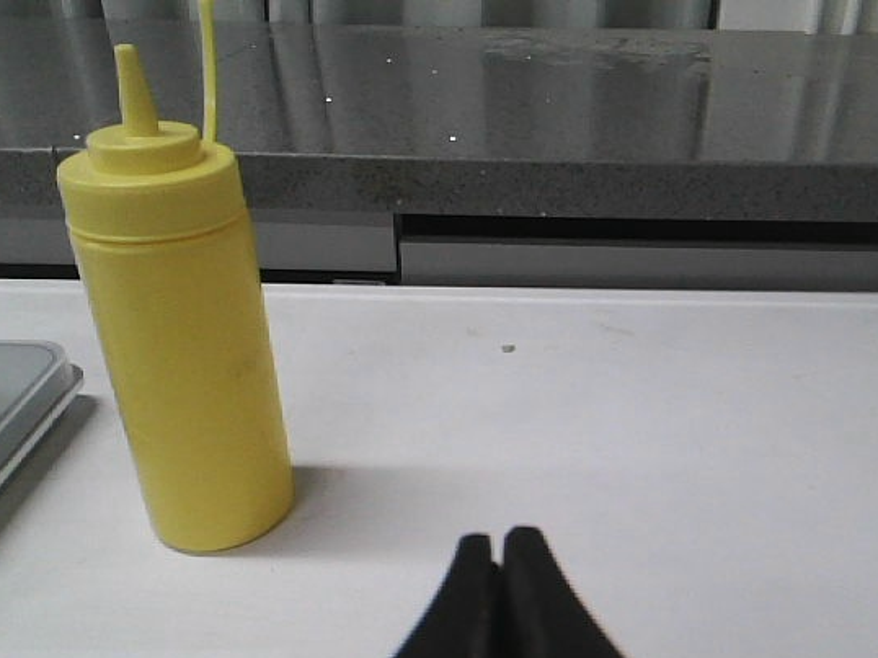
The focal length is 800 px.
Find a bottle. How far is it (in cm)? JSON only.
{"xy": [162, 235], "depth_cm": 27.7}
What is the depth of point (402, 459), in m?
0.41
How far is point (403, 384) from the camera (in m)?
0.47
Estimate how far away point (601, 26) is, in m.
1.10
